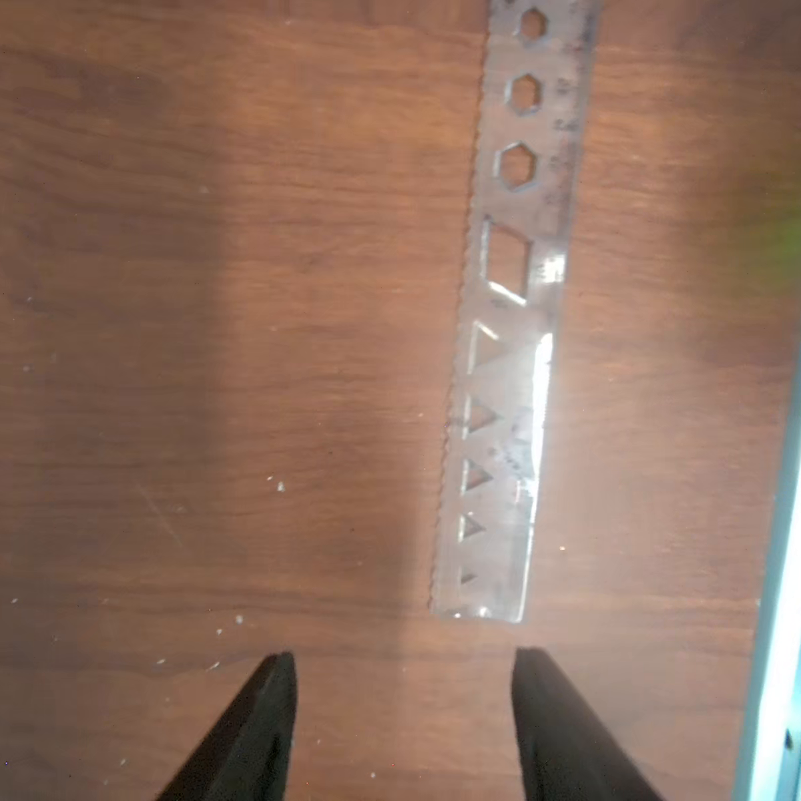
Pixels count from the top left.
Current distance from fingertips to the ruler? -> about 9.0 cm
